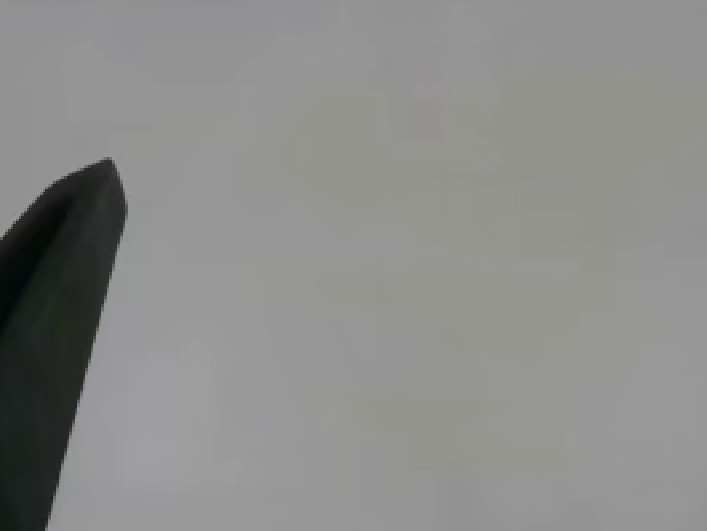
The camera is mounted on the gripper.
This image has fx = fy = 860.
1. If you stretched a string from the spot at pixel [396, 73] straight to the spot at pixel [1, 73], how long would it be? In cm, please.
18.5
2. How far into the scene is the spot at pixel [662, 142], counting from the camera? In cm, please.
35.4
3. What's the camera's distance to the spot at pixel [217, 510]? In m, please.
0.251
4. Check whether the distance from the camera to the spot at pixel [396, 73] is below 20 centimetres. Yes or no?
No.
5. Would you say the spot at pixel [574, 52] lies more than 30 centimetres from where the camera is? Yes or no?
Yes.
